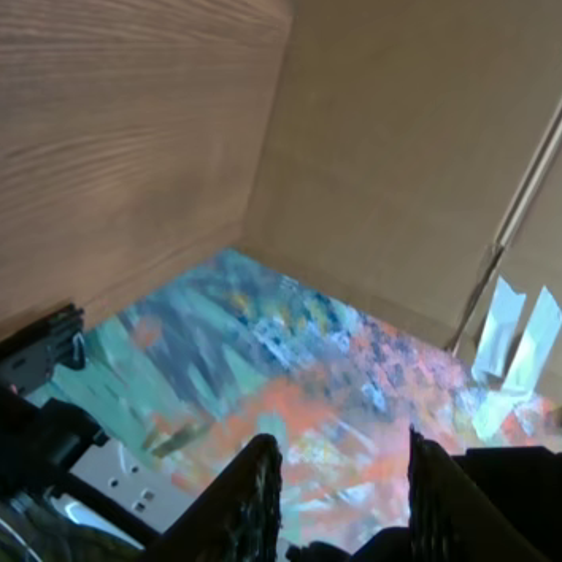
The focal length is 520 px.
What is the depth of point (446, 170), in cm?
79.5
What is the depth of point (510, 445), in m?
0.946
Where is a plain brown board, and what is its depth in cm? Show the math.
Pixel: (429, 75)
Edges: (286, 59), (525, 170)
Size in pixels = √((525 - 286)² + (170 - 59)²) = 264 px
Actual size ≈ 40.8 cm
Distance = focal length × actual size / size in pixels = 520 × 40.8 / 264 = 80.4 cm
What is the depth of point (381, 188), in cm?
84.0
